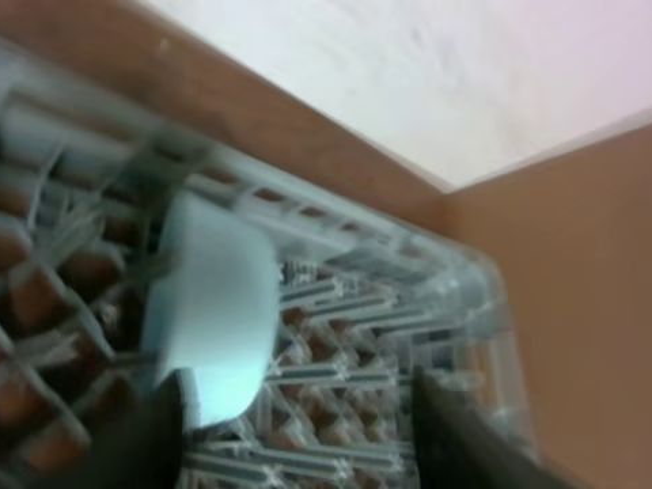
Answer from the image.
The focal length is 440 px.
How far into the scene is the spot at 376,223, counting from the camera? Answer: ~12.9in.
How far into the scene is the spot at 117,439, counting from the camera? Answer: ~2.4in.
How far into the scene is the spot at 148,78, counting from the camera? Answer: ~12.9in.
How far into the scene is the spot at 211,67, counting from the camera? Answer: ~14.9in.
